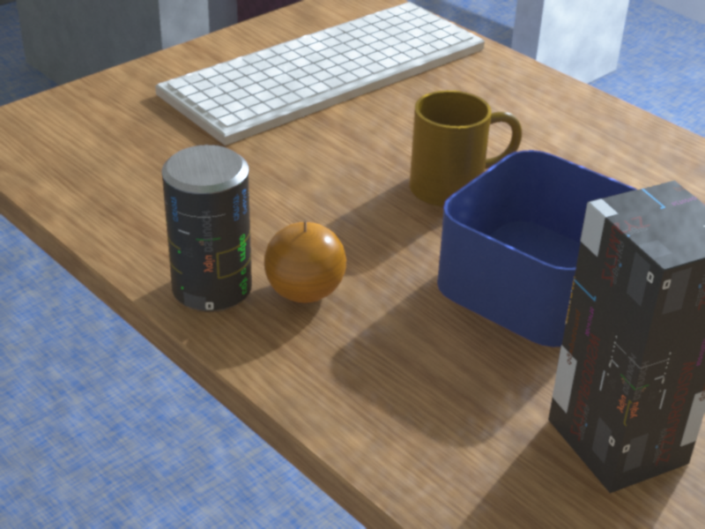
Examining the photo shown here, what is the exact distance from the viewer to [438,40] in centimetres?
129.8

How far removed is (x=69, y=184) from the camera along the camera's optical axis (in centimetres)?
106.4

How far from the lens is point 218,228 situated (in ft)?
2.85

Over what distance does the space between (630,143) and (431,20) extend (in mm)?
307

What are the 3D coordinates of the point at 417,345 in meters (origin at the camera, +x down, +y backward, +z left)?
(0.064, -0.896, -0.051)

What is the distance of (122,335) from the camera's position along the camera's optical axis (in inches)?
88.73

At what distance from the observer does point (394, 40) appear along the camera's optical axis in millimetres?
1286

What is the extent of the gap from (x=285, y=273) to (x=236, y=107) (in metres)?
0.31

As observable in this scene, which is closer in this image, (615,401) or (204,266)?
(615,401)

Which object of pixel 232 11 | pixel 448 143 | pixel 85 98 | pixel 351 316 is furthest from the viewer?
pixel 232 11

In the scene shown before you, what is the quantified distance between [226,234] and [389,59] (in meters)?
0.45

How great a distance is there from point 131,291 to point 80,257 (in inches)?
2.65

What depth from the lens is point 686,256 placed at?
67.3 cm

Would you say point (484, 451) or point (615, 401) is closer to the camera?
point (615, 401)

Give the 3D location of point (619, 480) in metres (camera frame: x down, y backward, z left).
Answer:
(0.147, -0.773, -0.181)

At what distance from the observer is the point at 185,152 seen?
88.3cm

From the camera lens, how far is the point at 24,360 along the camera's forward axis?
2188 millimetres
